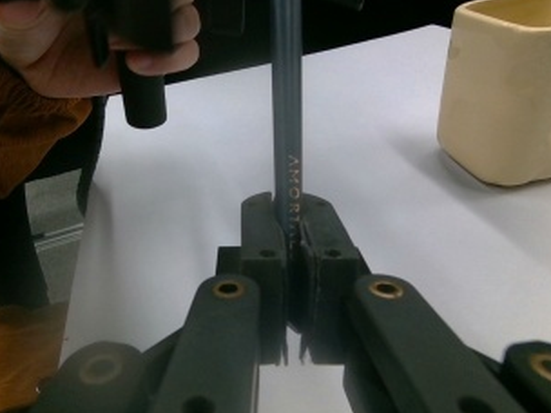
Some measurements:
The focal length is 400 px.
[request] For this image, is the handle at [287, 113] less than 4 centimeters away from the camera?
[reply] No
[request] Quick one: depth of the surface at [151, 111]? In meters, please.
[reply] Approximately 0.257 meters
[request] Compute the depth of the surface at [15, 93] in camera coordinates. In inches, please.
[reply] Approximately 9.9 inches
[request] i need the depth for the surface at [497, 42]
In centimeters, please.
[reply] Approximately 24.0 centimeters
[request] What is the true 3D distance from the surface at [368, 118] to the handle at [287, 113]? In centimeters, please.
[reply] Approximately 33.3 centimeters
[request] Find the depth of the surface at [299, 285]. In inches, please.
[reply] Approximately 3.4 inches
